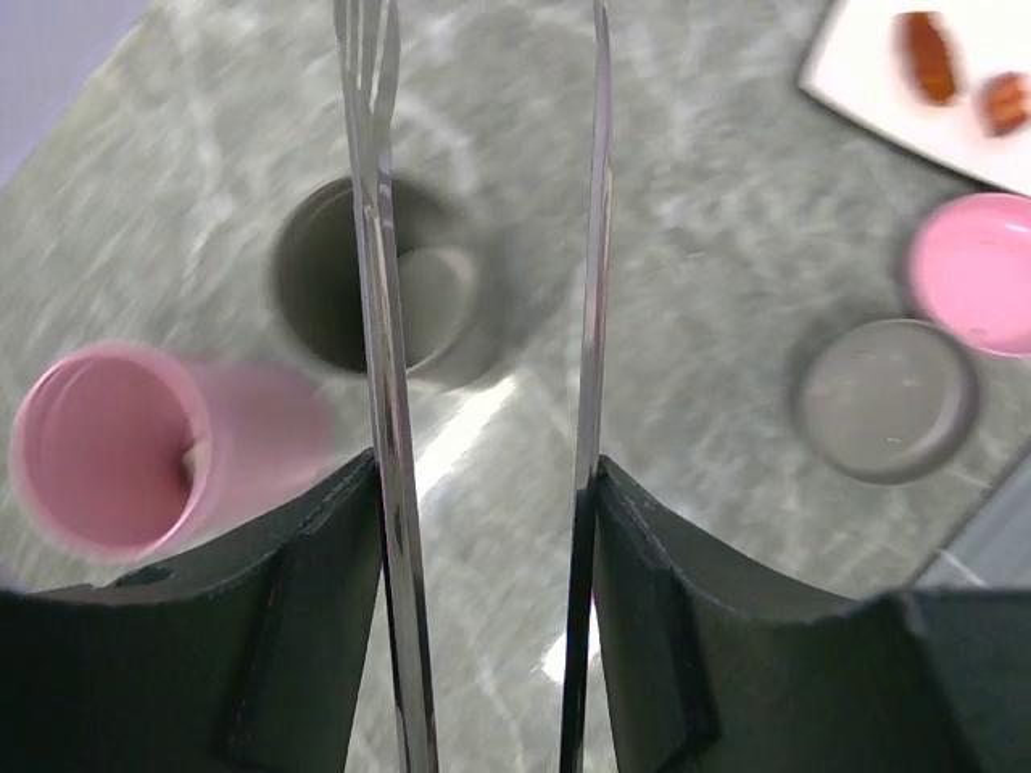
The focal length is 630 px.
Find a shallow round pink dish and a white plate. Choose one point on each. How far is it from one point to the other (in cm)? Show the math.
Shallow round pink dish: pixel (972, 248), depth ≈ 42.4 cm
White plate: pixel (857, 73), depth ≈ 42.1 cm
Offset across the image ≈ 14.2 cm
Depth offset = 42.4 - 42.1 = 0.3 cm
Straight-line distance = √(offset across the image² + depth offset²) = √(14.2² + 0.3²) = 14.2 cm
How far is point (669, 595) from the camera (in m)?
0.07
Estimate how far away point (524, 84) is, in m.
0.46
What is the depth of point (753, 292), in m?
0.44
